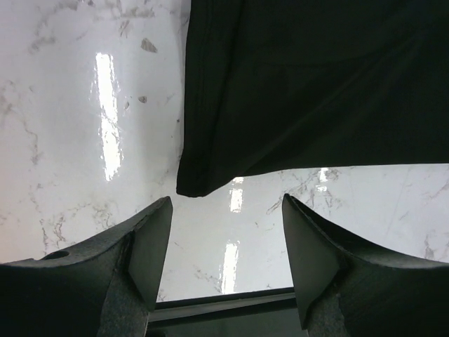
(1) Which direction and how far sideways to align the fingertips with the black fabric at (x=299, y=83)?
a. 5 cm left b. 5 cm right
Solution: b
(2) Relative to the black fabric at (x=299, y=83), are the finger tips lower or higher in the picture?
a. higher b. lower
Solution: b
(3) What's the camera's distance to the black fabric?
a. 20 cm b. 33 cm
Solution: a
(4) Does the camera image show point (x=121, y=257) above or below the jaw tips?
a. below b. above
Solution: a
